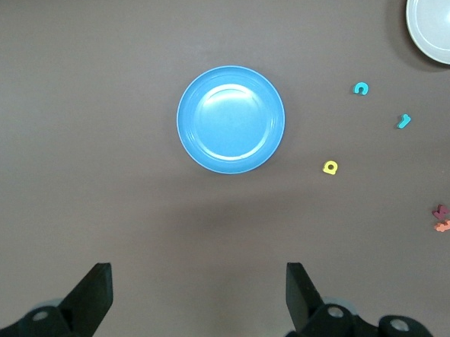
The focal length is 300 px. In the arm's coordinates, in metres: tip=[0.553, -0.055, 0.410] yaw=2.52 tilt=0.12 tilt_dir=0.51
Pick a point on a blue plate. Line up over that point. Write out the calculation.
Blue plate: pixel (193, 135)
Where the gripper would land: (224, 148)
Gap right in the picture ≈ -0.057 m
Gap up in the picture ≈ 0.025 m
Picture right, in the arm's axes = (cos(yaw), sin(yaw)) = (cos(2.52), sin(2.52)) = (-0.813, 0.582)
Picture up, in the arm's axes = (-sin(yaw), cos(yaw)) = (-0.582, -0.813)
Move = gap right * picture right + gap up * picture up = -0.057 * (-0.813, 0.582) + 0.025 * (-0.582, -0.813) = (0.032, -0.053) m
Target = tip + move = (0.553, -0.055) + (0.032, -0.053) = (0.585, -0.108) m
Length of the move = sqrt(0.032^2 + (-0.053)^2) = 0.062 m
Lined up already (within 0.02 m)? 0.062 >= 0.02, so no
